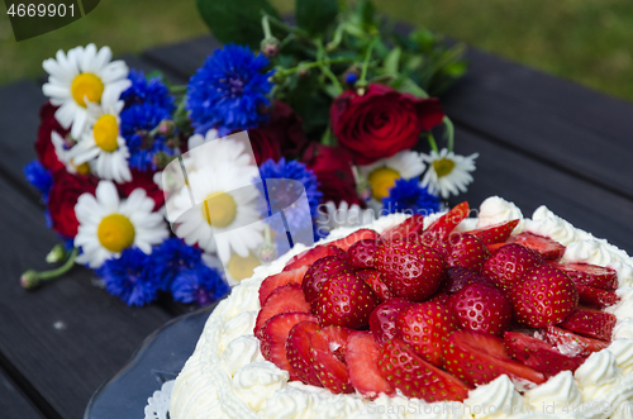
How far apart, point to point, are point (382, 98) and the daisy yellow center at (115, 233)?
about 14.0 centimeters
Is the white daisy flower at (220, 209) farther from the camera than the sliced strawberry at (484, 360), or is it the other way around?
the white daisy flower
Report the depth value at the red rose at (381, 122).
about 46.2 centimeters
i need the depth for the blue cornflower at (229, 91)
about 43.8 centimeters
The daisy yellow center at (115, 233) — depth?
about 44.5 centimeters
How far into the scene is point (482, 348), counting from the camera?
about 33.7 centimeters
